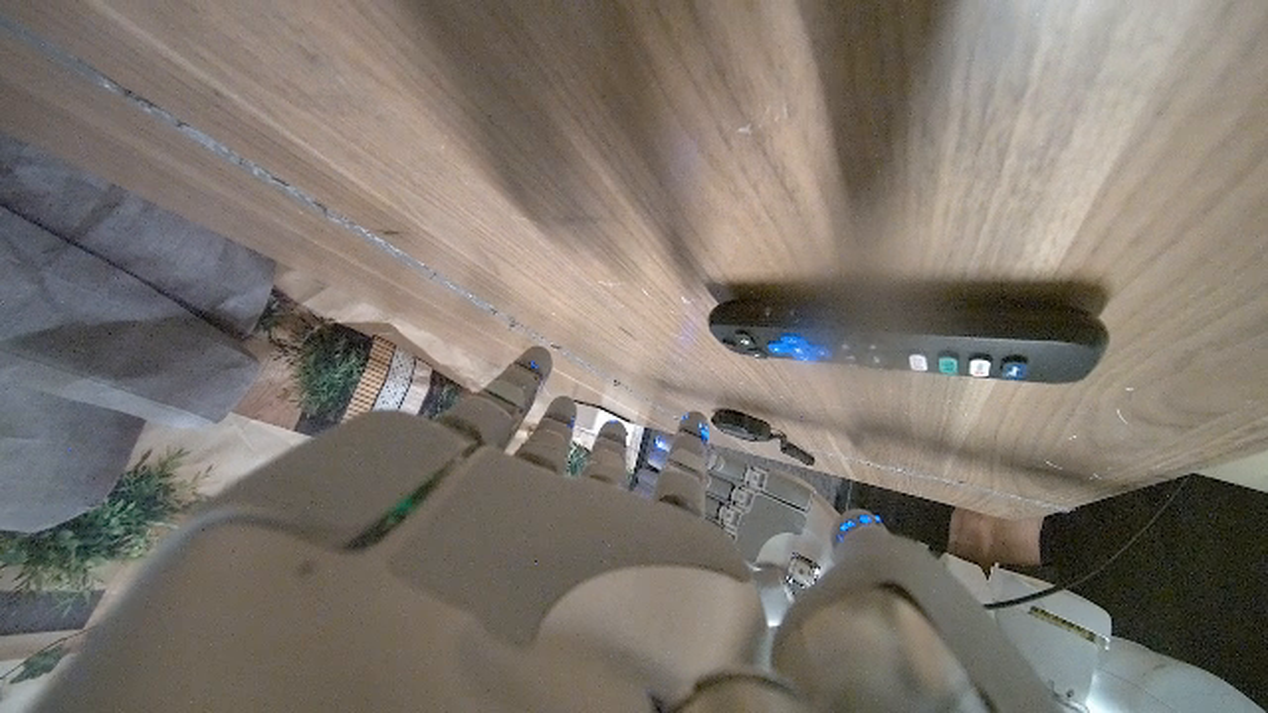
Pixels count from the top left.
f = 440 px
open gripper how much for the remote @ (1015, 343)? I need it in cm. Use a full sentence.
The breadth of the remote @ (1015, 343) is about 2.4 cm.
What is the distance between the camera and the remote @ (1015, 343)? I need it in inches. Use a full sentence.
Measured from the camera, the remote @ (1015, 343) is 5.7 in away.
